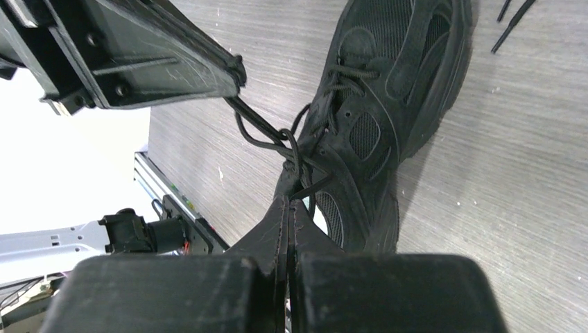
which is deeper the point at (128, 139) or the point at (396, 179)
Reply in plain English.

I think the point at (128, 139).

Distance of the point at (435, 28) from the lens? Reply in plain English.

188 millimetres.

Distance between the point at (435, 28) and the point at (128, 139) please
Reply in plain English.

Straight line: 745 millimetres.

